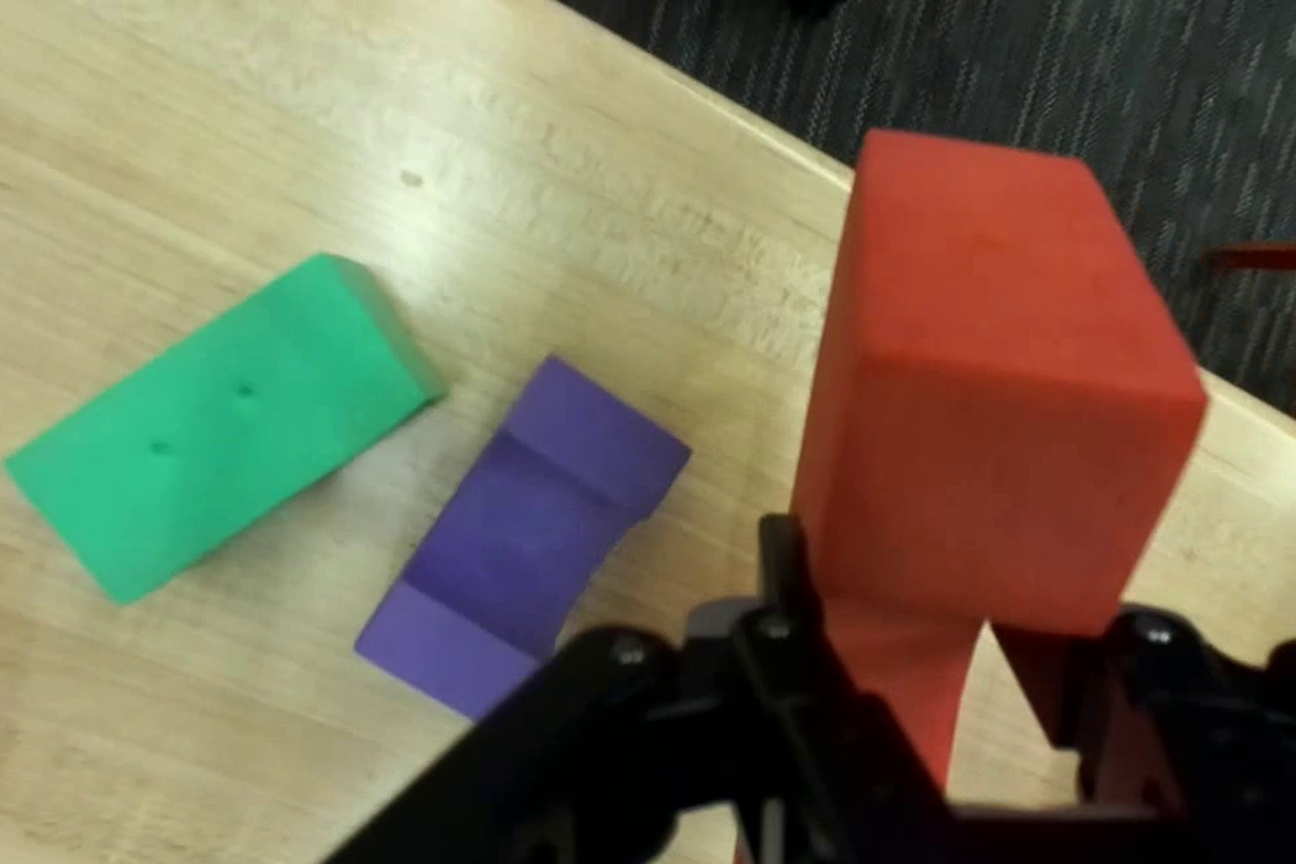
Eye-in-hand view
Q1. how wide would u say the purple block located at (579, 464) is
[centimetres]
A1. 3.6 cm

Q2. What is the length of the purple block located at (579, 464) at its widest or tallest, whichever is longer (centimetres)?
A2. 7.4 cm

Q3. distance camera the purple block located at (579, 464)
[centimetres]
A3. 20.4 cm

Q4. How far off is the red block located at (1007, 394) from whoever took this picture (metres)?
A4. 0.105 m

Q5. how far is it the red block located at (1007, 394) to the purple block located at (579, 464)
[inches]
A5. 4.6 in

